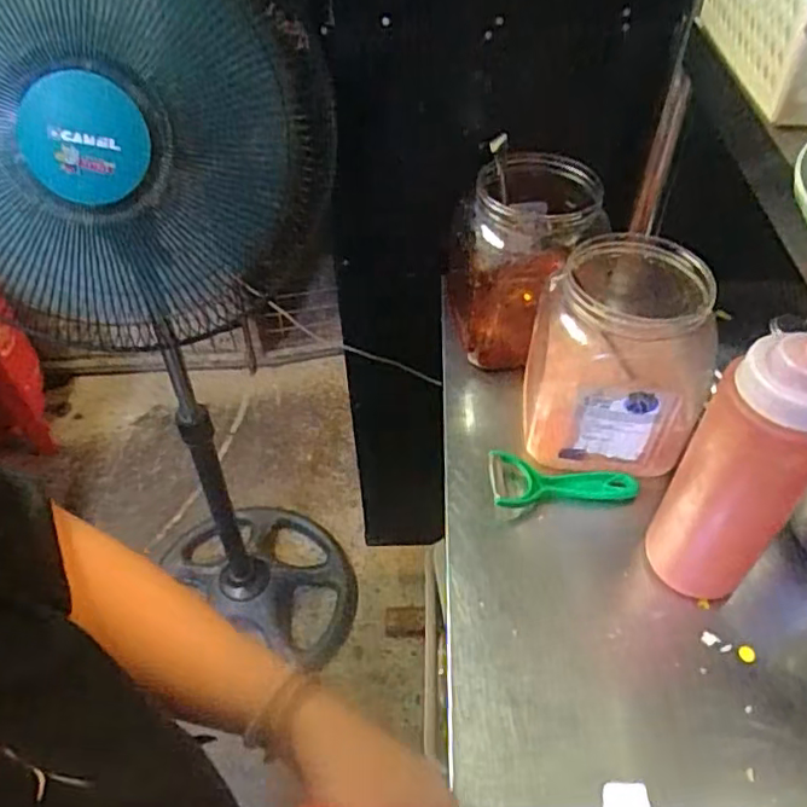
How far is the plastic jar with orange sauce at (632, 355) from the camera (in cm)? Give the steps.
Endpoints: (623, 233), (623, 473)
Physical size: about 21.4 cm
Size in pixels = 473 - 233 = 240 px
Focal length: about 700 px
Depth = focal length * physical size / size in pixels = 700 * 21.4 / 240 = 62.4 cm
